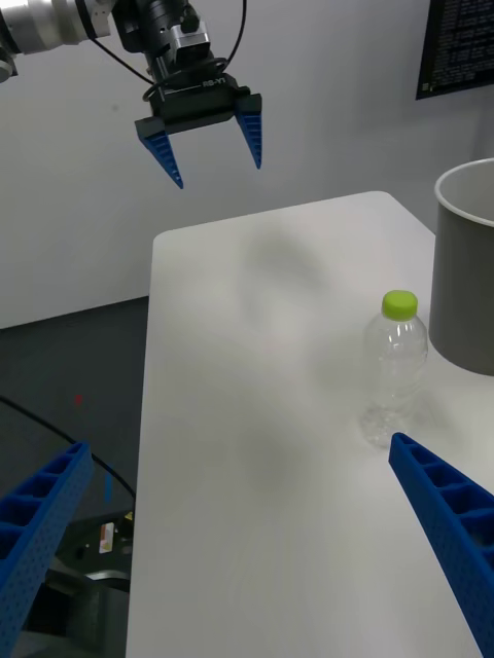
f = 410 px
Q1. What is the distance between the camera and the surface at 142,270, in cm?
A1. 168.1 centimeters

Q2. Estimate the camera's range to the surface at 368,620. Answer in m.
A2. 0.354 meters

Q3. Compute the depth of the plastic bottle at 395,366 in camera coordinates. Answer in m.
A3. 0.382 meters

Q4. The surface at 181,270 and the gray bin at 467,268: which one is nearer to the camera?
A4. the gray bin at 467,268

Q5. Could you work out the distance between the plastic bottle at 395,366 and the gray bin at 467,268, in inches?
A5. 6.2 inches

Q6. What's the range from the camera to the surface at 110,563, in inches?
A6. 32.4 inches

